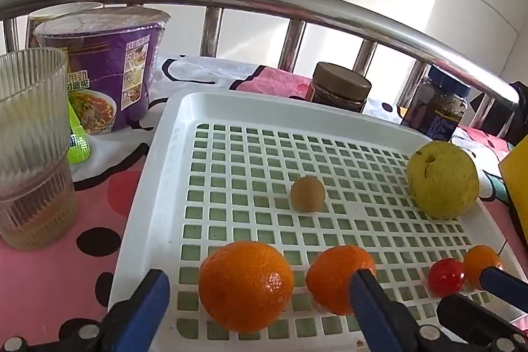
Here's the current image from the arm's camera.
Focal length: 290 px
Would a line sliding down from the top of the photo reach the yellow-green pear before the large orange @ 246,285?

yes

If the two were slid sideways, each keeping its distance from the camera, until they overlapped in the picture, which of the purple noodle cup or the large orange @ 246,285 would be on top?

the large orange

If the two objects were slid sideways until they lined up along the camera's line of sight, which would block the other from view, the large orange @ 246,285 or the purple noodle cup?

the large orange

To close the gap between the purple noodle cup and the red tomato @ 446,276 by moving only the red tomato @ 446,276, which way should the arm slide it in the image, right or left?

left

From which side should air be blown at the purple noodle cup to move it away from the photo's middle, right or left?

right

